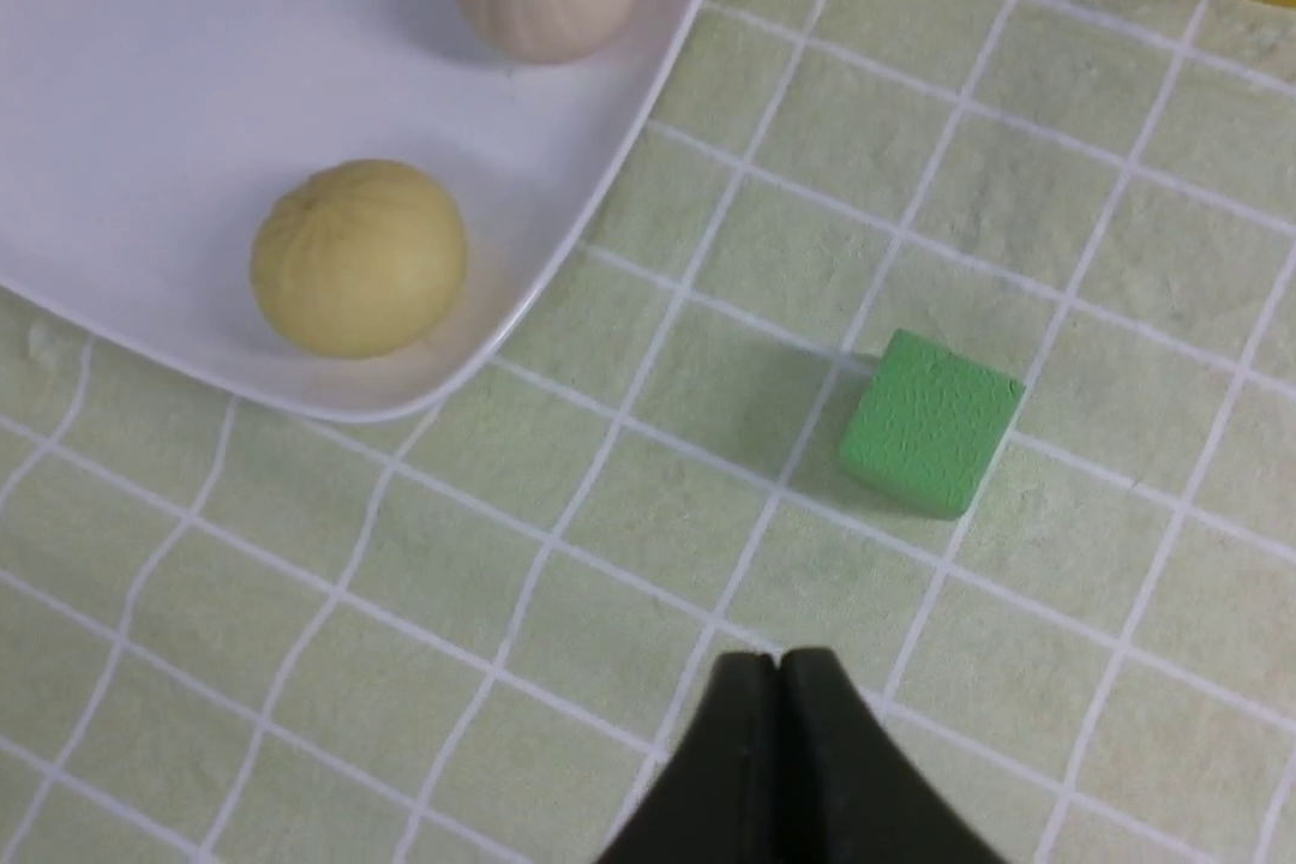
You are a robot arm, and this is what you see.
Prompt: width of the yellow bun? Roughly is fine. Say it as you would aloud.
Response: Six centimetres.

Prompt: From where this photo was taken, how far away is the yellow bun? Roughly is fine. Say it as you would aloud.
Response: Twenty-seven centimetres.

